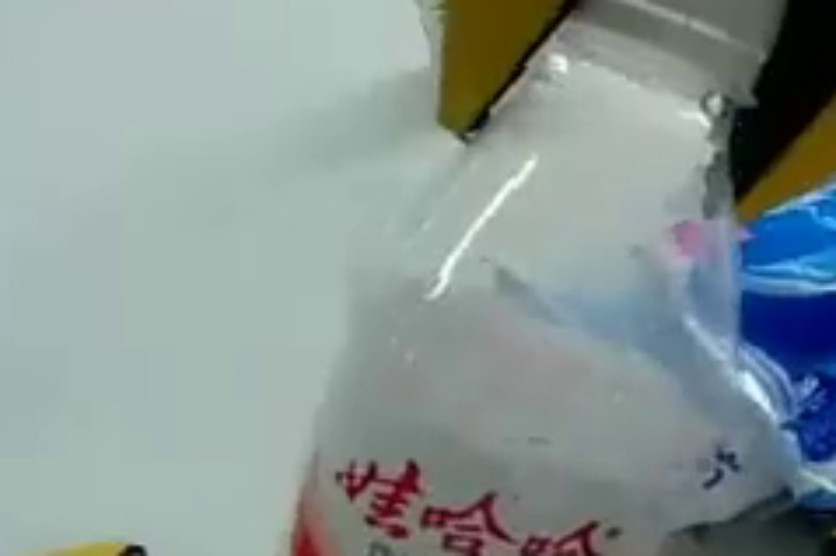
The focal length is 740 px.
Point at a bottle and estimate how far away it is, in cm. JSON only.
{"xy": [533, 393], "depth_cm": 8.0}
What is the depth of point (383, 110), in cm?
33.4
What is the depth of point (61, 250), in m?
0.288
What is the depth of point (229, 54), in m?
0.394
